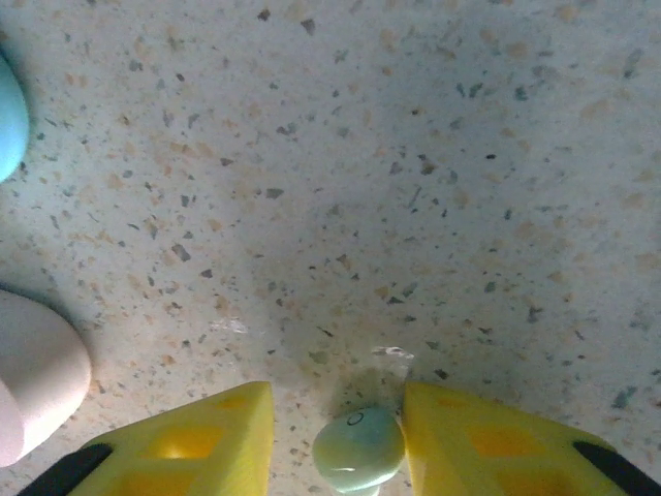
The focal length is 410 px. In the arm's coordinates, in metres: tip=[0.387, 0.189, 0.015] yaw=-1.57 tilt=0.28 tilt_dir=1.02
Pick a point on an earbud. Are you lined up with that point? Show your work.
Earbud: pixel (357, 448)
Going straight down, the gripper lands at: (341, 393)
Gap right in the picture ≈ 0.006 m
Gap up in the picture ≈ -0.006 m
Picture right, in the arm's axes = (cos(yaw), sin(yaw)) = (cos(-1.57), sin(-1.57)) = (0.001, -1.000)
Picture up, in the arm's axes = (-sin(yaw), cos(yaw)) = (1.000, 0.001)
Move = gap right · picture right + gap up · picture up = 0.006 · (0.001, -1.000) + (-0.006) · (1.000, 0.001) = (-0.006, -0.006) m
Goal = tip + move = (0.387, 0.189) + (-0.006, -0.006) = (0.381, 0.183) m
Length of the move = √((-0.006)² + (-0.006)²) = 0.008 m
Lined up (within 0.02 m)? 0.008 < 0.02, so yes
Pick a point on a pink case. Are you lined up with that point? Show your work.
Pink case: pixel (36, 372)
Going straight down, the gripper lands at: (341, 393)
Gap right in the picture ≈ -0.071 m
Gap up in the picture ≈ 0.005 m
Picture right, in the arm's axes = (cos(yaw), sin(yaw)) = (cos(-1.57), sin(-1.57)) = (0.001, -1.000)
Picture up, in the arm's axes = (-sin(yaw), cos(yaw)) = (1.000, 0.001)
Move = gap right · picture right + gap up · picture up = -0.071 · (0.001, -1.000) + 0.005 · (1.000, 0.001) = (0.005, 0.071) m
Goal = tip + move = (0.387, 0.189) + (0.005, 0.071) = (0.392, 0.260) m
Length of the move = √(0.005² + 0.071²) = 0.071 m
Lined up (within 0.02 m)? 0.071 ≥ 0.02, so no
